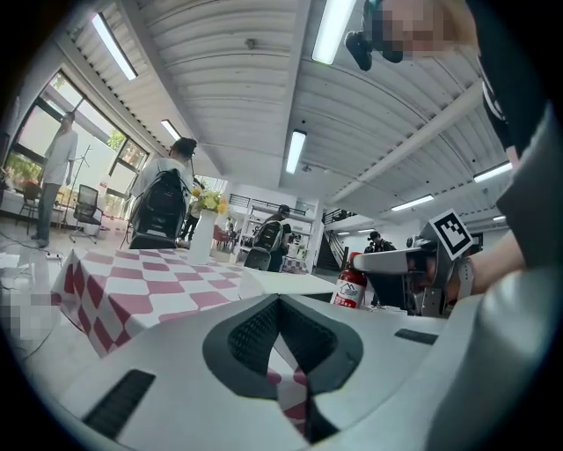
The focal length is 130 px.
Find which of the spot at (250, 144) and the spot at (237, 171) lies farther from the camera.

spot at (237, 171)

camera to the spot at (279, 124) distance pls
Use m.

2.04

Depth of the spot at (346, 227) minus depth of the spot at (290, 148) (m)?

2.82

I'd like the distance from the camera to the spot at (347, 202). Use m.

4.40

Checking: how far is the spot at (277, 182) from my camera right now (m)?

4.00

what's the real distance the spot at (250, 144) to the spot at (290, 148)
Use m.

1.18

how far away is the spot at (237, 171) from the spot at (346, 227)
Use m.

4.47

